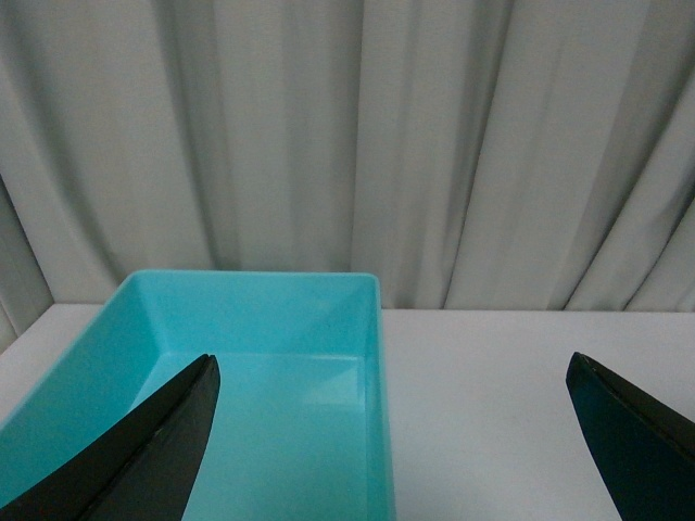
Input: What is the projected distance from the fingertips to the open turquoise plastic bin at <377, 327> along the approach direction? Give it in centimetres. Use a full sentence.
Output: Looking down the gripper's axis, the fingertips are behind the open turquoise plastic bin at <377, 327> by 20.5 centimeters.
